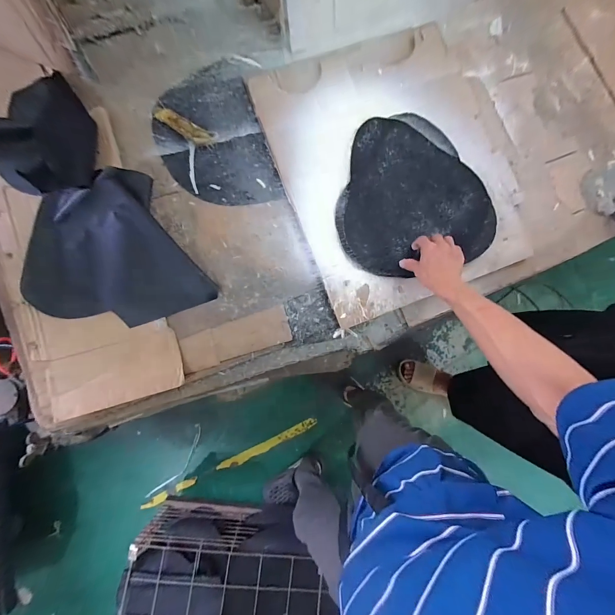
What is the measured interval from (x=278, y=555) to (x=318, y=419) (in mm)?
512

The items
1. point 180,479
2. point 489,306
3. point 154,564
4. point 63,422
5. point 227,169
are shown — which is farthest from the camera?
point 180,479

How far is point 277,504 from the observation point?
1.118 meters

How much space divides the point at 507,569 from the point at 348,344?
448 millimetres

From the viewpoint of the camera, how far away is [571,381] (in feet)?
1.125

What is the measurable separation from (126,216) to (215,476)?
3.711ft

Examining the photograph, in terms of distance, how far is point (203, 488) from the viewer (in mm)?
1225

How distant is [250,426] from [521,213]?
1.244 meters

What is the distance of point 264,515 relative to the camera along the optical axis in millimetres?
1078

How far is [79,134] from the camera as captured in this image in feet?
1.893

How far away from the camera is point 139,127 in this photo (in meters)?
0.657

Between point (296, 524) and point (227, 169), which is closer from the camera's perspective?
point (227, 169)

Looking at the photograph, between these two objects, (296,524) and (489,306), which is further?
(296,524)

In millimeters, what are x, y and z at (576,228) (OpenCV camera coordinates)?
(661, -194, 713)

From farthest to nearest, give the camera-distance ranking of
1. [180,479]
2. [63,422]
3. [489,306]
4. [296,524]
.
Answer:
[180,479] > [296,524] > [63,422] > [489,306]

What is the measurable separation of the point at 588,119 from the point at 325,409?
1.350 m

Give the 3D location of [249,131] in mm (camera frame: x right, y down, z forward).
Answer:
(-138, -418, 688)

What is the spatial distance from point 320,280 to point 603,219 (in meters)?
0.762

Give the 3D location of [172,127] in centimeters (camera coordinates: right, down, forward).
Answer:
(-30.2, -40.1, 64.8)

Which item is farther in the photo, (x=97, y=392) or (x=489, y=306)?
(x=97, y=392)

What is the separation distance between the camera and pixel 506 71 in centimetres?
78.0

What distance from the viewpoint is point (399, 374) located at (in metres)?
1.360

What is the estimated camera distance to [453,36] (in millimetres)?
776
